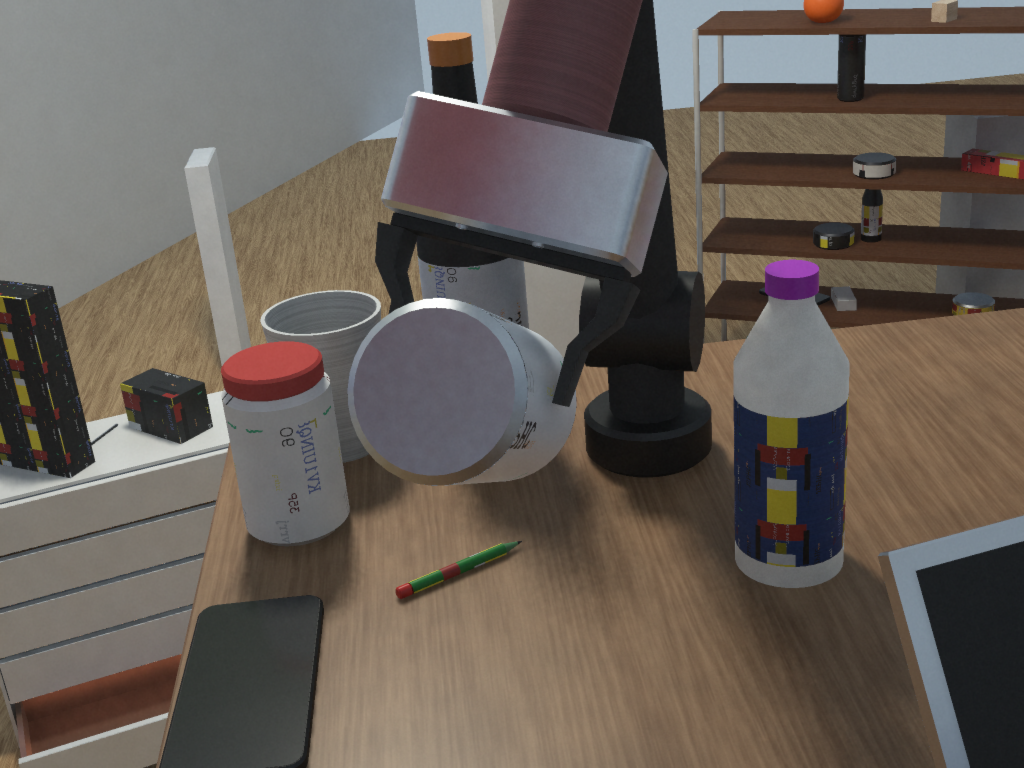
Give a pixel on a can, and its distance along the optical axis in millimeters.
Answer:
(457, 395), 508 millimeters

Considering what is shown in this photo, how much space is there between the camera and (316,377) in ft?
2.769

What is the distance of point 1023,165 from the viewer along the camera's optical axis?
2.571m

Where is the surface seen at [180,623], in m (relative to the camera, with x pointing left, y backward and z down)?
(0.508, -2.000, 0.367)

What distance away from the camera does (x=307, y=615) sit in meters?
0.788

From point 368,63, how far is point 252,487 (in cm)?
463.6

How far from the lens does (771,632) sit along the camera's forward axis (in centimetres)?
74.9

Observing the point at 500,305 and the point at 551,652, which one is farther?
the point at 500,305

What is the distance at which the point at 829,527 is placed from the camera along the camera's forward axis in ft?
2.546

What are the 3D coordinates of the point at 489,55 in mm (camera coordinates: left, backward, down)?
(37, -2138, -538)

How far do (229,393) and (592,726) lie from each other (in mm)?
322

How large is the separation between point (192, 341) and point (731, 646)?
2.875 m

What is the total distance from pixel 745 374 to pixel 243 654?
1.089 ft

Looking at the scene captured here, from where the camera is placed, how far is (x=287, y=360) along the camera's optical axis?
2.790 ft

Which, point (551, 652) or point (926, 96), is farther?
point (926, 96)

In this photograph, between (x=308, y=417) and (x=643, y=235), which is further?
(x=308, y=417)

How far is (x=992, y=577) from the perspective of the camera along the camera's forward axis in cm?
48.6

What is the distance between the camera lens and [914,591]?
47.8 centimetres

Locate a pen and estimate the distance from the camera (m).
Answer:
(454, 569), 0.824 m
